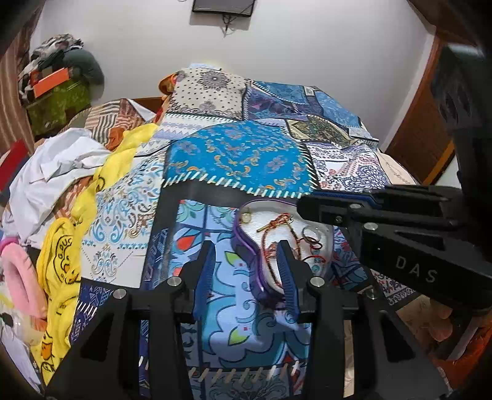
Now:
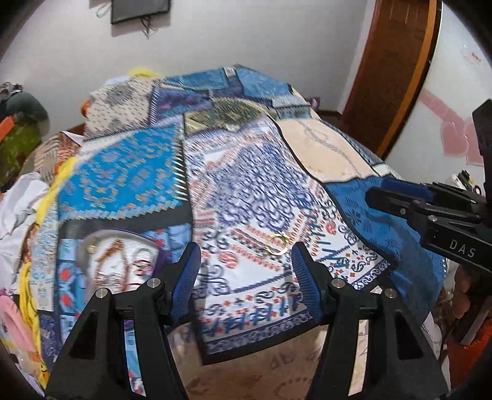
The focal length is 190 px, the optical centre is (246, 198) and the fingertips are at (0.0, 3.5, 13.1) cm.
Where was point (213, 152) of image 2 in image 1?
[331, 162]
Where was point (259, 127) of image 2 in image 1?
[367, 152]
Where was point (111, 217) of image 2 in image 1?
[249, 191]
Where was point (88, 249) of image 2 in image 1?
[242, 217]
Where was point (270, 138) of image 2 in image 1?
[377, 162]
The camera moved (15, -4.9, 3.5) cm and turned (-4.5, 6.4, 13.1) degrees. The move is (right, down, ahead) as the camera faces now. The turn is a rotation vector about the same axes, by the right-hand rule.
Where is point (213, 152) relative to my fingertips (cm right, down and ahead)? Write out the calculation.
In image 1: (331, 162)
Lens distortion: too large to triangulate
Estimated depth ≈ 28.7 cm
Right of the camera ≈ -5.1 cm
Down from the camera ≈ -7.1 cm
From the fingertips = (right, down, depth) − fingertips = (-5.1, -7.1, 28.7) − (0.0, 3.5, 13.1) = (-5.1, -10.6, 15.6) cm
If I closed now, would that point be between the fingertips? no
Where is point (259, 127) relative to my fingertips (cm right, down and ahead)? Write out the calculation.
In image 1: (367, 152)
Lens distortion: too large to triangulate
Estimated depth ≈ 28.4 cm
Right of the camera ≈ 2.1 cm
Down from the camera ≈ -11.1 cm
From the fingertips = (right, down, depth) − fingertips = (2.1, -11.1, 28.4) − (0.0, 3.5, 13.1) = (2.1, -14.6, 15.3) cm
If I closed now, would that point be between the fingertips? no
